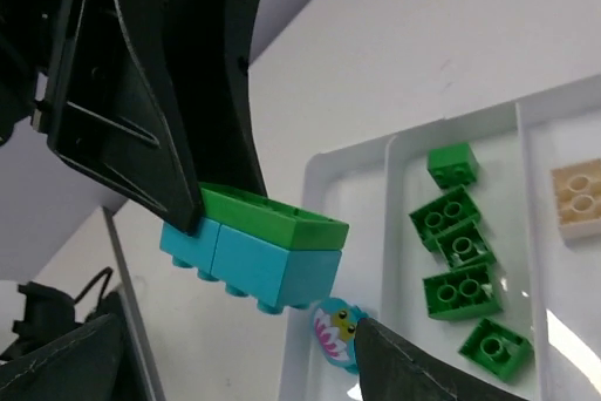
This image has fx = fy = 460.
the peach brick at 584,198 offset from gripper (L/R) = Right 23 cm.
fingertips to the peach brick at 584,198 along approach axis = 15 cm.
